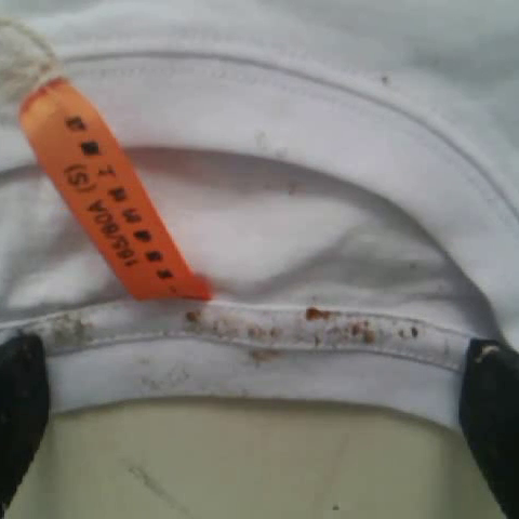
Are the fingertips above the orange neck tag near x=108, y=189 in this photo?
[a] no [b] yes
[a]
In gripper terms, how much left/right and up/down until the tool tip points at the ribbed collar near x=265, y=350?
right: 0.001 m; up: 0.005 m
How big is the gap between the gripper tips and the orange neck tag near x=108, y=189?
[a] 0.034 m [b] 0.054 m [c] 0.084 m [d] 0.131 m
[b]
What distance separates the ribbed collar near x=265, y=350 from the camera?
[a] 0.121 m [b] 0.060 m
[a]
